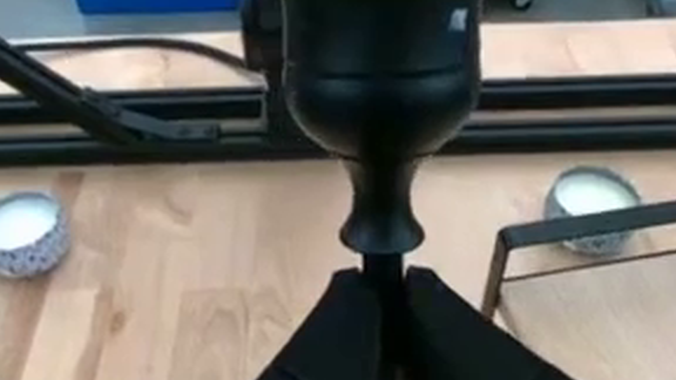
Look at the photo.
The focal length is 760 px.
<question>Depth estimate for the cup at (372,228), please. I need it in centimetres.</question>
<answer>Estimated at 10.2 centimeters.</answer>
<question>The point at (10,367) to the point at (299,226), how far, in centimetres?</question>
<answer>Best guess: 21.7 centimeters.</answer>
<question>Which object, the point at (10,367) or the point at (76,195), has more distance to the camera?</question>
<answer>The point at (76,195), it's more distant.</answer>
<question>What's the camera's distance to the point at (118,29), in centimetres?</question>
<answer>About 224.7 centimeters from the camera.</answer>
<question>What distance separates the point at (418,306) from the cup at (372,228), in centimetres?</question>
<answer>Best guess: 1.5 centimeters.</answer>
